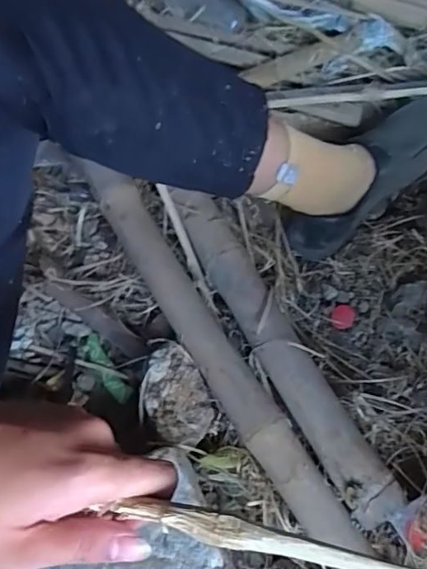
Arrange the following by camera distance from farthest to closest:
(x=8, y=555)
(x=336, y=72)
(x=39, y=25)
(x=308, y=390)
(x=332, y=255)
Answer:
(x=336, y=72) > (x=332, y=255) > (x=308, y=390) > (x=39, y=25) > (x=8, y=555)

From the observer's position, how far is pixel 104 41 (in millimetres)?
399

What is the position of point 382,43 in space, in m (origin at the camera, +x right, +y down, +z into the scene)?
(0.258, -0.358, 0.754)

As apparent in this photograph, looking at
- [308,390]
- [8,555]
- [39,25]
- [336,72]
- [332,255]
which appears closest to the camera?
[8,555]

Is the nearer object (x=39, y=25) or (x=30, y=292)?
(x=39, y=25)

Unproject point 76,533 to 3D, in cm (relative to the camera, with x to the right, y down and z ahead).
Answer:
(-6.2, 11.8, 25.1)

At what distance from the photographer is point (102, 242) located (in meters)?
0.68

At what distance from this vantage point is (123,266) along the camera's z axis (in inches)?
26.34

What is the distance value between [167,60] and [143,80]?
1.54 inches

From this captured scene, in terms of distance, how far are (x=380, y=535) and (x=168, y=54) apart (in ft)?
1.60

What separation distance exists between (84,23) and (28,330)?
366mm

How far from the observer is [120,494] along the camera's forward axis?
0.25 metres

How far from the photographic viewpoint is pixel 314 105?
0.69 meters

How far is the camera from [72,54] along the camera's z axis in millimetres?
394

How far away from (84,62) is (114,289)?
30.4cm

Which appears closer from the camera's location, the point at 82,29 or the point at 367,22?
the point at 82,29

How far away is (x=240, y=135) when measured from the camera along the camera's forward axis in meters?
0.51

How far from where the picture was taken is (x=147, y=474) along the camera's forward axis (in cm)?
25.7

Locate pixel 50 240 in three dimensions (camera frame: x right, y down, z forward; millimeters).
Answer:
(-197, -53, 692)

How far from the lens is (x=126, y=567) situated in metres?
0.43

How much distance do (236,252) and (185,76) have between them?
0.684ft

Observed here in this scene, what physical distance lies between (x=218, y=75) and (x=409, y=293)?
1.100 feet

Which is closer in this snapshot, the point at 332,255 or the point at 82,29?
the point at 82,29
